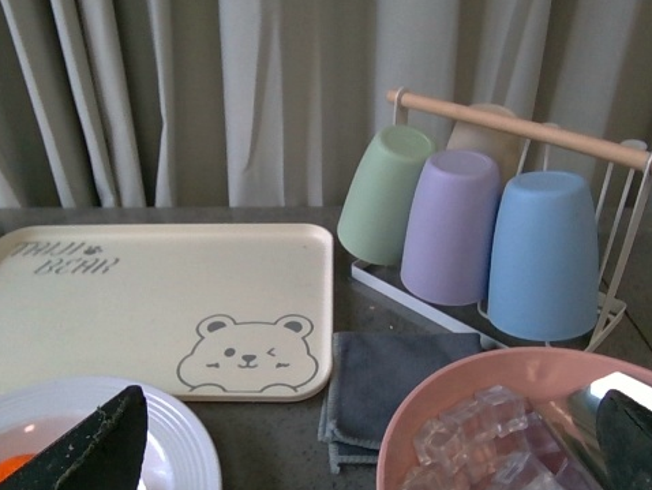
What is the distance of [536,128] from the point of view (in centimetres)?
43.3

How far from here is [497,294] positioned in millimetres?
399

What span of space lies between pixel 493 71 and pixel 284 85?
0.746ft

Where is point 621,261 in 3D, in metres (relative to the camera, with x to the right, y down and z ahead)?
(0.225, 0.013, 0.411)

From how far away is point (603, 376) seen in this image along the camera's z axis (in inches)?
12.11

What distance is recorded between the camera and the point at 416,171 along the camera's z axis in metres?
0.429

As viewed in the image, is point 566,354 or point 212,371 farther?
point 212,371

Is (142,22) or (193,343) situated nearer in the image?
(193,343)

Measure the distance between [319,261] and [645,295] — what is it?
329 mm

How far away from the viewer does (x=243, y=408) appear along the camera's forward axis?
0.406 meters

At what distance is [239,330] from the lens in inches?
19.13

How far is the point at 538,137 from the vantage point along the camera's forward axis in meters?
0.433

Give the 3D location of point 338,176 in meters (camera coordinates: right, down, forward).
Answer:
(0.017, -0.085, 0.696)

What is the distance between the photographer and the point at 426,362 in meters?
0.427

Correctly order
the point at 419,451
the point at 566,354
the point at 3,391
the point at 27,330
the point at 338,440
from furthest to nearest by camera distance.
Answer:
the point at 27,330
the point at 3,391
the point at 338,440
the point at 566,354
the point at 419,451

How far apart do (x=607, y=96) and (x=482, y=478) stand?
1.597ft

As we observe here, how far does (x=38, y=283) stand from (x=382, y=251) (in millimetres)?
362

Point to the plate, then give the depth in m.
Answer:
[184, 474], 0.332 m
